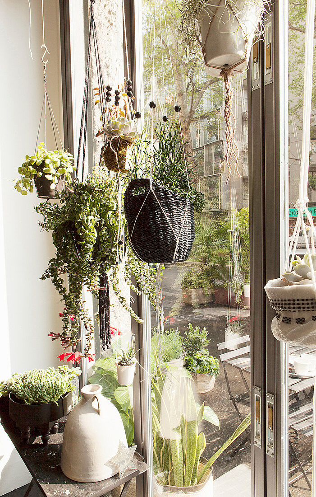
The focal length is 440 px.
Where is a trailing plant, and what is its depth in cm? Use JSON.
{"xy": [89, 252], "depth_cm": 131.1}
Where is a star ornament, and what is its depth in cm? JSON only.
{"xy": [123, 459], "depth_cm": 153.8}
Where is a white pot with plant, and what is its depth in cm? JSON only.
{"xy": [126, 366], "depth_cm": 168.9}
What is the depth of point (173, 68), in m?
1.500
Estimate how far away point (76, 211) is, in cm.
130.4
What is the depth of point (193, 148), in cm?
145.0
